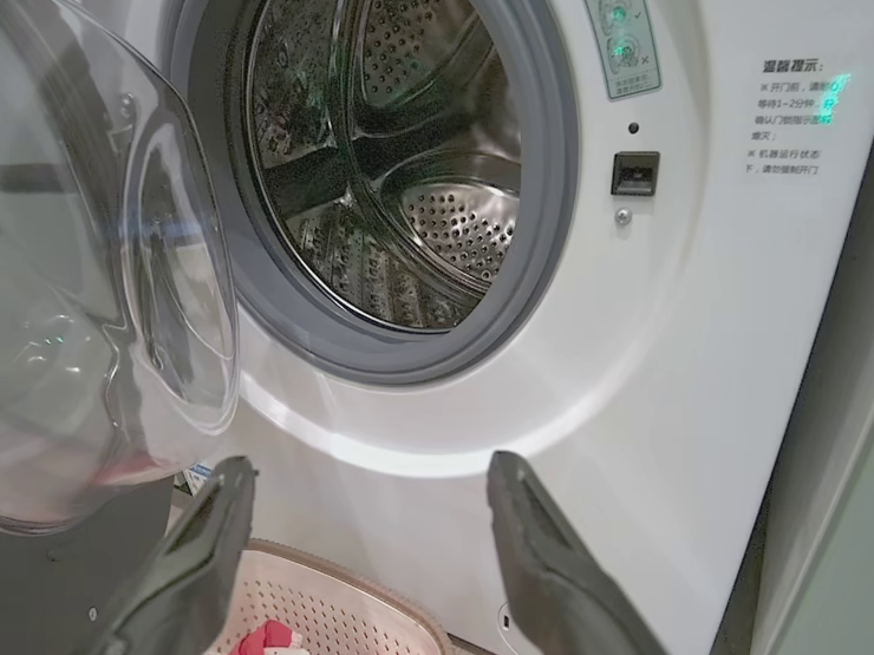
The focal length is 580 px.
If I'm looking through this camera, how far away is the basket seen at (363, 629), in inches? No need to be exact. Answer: Depth: 21 in.
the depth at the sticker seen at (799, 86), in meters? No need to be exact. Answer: Somewhere near 0.24 m.
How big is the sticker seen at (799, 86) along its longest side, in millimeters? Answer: About 51 mm, I think.
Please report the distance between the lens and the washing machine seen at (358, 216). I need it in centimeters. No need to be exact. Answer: 73 cm or so.
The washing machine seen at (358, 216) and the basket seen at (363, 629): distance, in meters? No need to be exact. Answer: Somewhere around 0.48 m.
